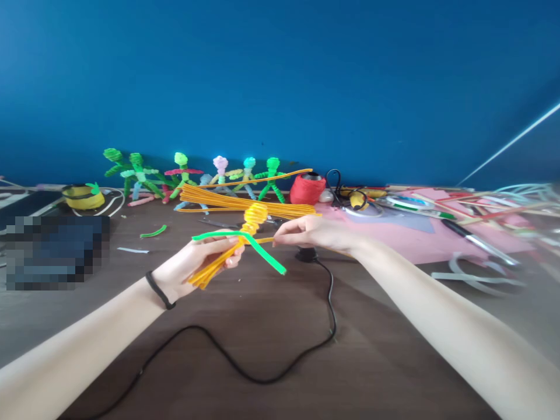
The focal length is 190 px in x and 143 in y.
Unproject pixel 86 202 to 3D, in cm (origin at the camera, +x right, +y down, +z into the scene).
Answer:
(-37.6, -2.0, 29.6)

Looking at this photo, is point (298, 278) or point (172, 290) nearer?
point (172, 290)

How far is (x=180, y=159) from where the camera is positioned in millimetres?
351

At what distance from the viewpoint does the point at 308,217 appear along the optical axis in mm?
285

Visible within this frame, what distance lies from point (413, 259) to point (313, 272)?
0.639 feet

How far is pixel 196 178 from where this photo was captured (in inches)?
15.82

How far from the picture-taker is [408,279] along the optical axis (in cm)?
23.7

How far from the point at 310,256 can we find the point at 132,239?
311 mm

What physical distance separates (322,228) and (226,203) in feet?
0.72

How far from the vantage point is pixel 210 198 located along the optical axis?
38.7cm

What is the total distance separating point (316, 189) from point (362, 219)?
130 millimetres

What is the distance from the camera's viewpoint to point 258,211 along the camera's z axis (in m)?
0.21

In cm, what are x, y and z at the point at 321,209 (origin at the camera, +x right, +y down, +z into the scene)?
(9.2, -0.2, 46.4)

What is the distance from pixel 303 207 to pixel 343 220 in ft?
0.29

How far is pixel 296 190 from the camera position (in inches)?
17.19

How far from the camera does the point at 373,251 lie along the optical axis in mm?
245

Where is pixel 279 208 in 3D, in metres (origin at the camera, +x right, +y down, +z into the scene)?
(-0.003, -0.004, 0.427)

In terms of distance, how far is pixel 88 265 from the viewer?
0.23 m

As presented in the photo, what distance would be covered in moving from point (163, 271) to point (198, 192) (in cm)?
25.4
